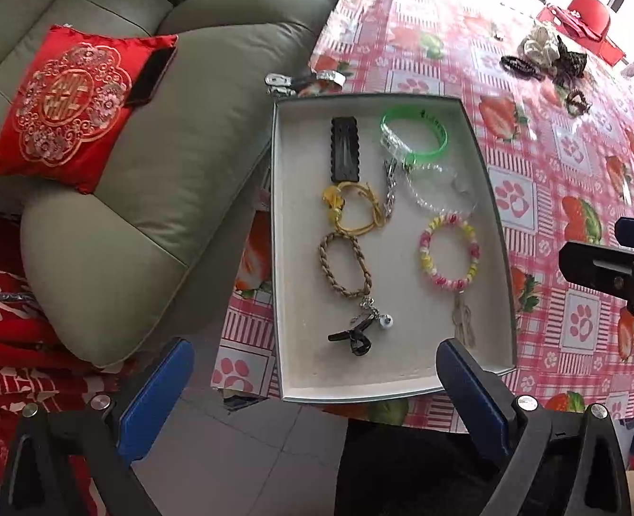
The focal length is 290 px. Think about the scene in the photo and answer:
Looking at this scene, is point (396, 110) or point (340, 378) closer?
point (340, 378)

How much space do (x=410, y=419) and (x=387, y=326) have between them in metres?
0.095

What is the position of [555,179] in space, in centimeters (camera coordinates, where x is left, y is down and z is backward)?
(-31.1, -10.2, -27.8)

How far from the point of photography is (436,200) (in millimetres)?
276

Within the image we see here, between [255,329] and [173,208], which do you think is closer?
[255,329]

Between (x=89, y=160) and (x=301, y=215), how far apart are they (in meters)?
0.498

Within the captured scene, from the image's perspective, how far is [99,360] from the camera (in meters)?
0.357

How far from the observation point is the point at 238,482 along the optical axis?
2.367 feet

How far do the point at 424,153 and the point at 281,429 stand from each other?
81.6 cm

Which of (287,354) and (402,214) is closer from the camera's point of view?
(287,354)

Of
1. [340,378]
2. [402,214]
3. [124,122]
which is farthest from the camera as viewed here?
[124,122]

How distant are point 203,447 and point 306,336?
823 millimetres

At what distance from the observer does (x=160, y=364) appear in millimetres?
85

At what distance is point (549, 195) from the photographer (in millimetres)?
274

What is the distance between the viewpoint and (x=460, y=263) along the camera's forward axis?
0.854ft

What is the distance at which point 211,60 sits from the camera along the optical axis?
0.461 metres

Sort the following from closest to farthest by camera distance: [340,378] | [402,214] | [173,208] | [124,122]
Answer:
[340,378], [402,214], [173,208], [124,122]

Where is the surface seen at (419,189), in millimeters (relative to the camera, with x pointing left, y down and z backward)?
(-104, -69, -279)

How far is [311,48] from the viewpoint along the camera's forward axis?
19.05 inches

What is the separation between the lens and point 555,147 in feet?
0.941

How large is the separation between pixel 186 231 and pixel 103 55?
19.83 inches

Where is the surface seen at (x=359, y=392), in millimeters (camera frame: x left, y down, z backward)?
(-36, 114, -230)

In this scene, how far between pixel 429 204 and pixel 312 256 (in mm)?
127
